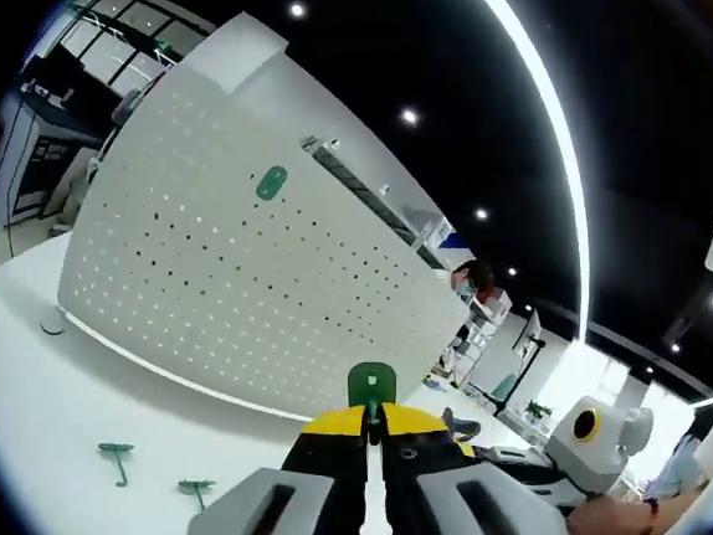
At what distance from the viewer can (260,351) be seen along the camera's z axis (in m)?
0.354

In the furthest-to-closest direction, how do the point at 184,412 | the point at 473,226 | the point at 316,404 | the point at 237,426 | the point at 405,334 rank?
the point at 473,226, the point at 405,334, the point at 316,404, the point at 237,426, the point at 184,412

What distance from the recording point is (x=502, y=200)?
2.876 metres

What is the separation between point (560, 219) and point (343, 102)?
2.916 m

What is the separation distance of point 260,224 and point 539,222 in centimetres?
345.0

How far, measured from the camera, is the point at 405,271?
1.431 ft

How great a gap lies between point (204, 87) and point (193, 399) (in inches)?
16.27

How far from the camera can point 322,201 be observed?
337mm

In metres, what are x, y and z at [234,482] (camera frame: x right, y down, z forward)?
(-0.148, 0.246, 0.204)

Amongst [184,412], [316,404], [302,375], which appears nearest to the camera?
[184,412]

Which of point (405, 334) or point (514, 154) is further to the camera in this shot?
point (514, 154)

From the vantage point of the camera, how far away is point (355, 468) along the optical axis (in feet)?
0.191

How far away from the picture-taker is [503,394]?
171.4cm

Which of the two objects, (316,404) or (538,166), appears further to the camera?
(538,166)

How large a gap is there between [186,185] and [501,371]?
5570 mm

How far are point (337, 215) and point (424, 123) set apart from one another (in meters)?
2.753

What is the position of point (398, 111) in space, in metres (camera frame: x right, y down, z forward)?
(0.438, -1.739, 2.513)

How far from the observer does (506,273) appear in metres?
4.363

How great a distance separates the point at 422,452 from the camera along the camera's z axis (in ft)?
0.197

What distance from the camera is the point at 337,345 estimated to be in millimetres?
415

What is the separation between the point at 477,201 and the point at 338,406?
341.6 cm

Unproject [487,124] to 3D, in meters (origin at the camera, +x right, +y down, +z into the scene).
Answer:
(1.239, -1.405, 2.038)

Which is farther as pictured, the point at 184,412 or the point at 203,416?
the point at 203,416
